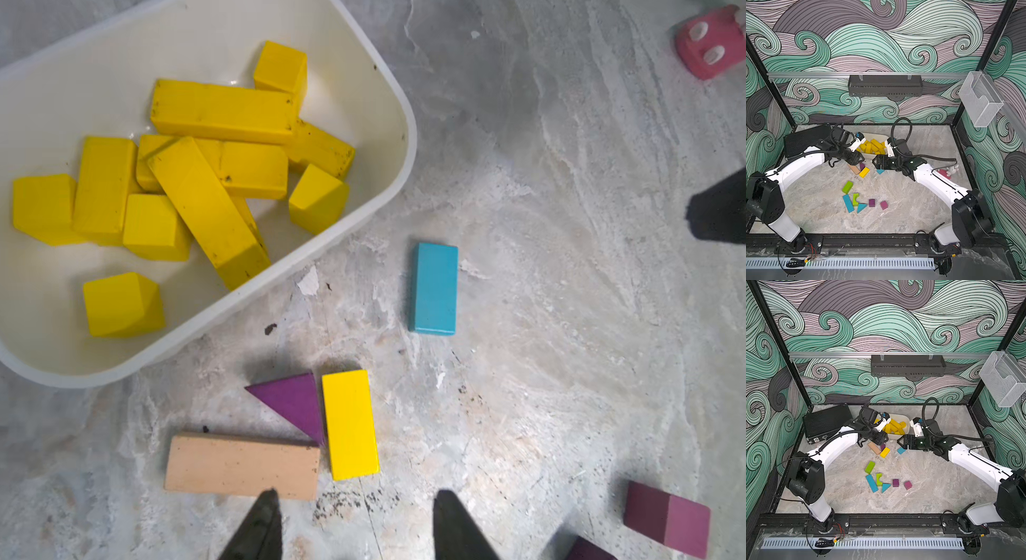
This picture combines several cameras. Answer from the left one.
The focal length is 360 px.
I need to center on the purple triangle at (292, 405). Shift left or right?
To line up with the purple triangle at (292, 405), the gripper must shift left.
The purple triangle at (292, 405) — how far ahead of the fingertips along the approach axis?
Along where the gripper points, the separation between its tips and the purple triangle at (292, 405) is 9.9 cm.
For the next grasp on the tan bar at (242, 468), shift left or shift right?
From the hand's current position, the tan bar at (242, 468) is to the left.
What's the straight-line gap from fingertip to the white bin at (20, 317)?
Straight-line range from the fingertips to the white bin at (20, 317): 20.0 cm.
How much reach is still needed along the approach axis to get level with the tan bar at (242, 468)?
Ignoring sideways offset, the tan bar at (242, 468) is ahead of the fingertips along the tool axis by 8.7 cm.
